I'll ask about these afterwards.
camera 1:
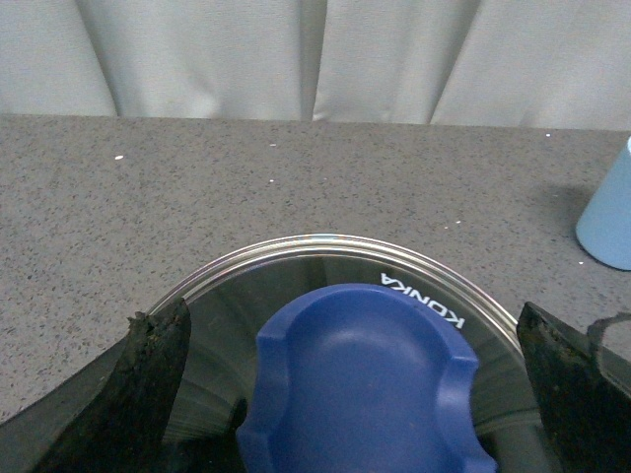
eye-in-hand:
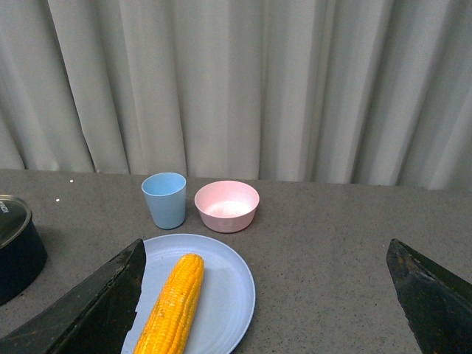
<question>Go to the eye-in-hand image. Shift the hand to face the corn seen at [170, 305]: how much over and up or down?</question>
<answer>Left: 85 mm / down: 228 mm.</answer>
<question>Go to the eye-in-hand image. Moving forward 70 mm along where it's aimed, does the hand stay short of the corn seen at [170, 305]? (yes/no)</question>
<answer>Yes.</answer>
